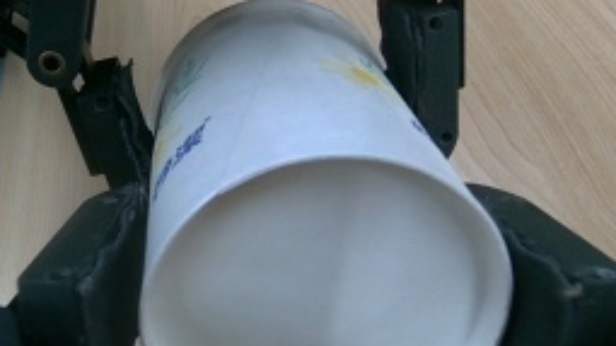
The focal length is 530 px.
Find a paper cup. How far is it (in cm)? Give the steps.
Position in the image: (327, 291)
Edge pixels: (143, 341), (430, 141)
Size in pixels = √((430 − 143)² + (341 − 141)²) = 350 px
Actual size ≈ 4.9 cm
Distance = focal length × actual size ÷ size in pixels = 530 × 4.9 ÷ 350 = 7.4 cm
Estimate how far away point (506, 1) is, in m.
0.289
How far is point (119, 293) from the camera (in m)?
0.077
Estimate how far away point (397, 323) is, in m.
0.076
